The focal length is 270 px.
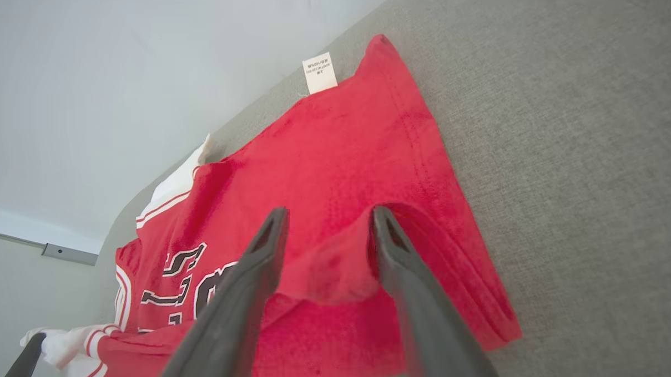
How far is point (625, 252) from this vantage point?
93 mm

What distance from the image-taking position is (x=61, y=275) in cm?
91.6

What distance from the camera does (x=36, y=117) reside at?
53.4 cm

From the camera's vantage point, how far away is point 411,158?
0.161 metres

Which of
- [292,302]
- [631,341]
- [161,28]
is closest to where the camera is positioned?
[631,341]

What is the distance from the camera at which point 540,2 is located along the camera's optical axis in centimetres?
16.1

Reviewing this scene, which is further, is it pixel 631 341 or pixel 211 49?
pixel 211 49

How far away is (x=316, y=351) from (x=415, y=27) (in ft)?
0.782

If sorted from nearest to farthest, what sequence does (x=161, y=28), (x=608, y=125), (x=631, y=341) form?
(x=631, y=341) → (x=608, y=125) → (x=161, y=28)

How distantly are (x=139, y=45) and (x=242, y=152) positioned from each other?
34.5 cm

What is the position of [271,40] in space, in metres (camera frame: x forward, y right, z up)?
(0.456, -0.105, 0.240)

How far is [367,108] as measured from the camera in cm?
20.0

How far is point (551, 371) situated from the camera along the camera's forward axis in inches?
3.56

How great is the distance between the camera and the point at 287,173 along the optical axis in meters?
0.219

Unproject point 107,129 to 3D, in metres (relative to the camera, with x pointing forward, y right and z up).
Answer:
(0.569, -0.475, 0.123)

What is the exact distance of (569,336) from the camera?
9.2 centimetres

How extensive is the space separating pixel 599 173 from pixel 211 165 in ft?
0.904

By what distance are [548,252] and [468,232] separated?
0.103ft

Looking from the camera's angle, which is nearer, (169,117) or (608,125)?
(608,125)

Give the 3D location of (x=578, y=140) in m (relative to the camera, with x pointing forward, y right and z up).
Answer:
(0.117, 0.107, 0.021)

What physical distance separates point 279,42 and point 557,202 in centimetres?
46.5

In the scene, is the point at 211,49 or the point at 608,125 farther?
the point at 211,49

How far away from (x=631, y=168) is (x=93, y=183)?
3.123 ft
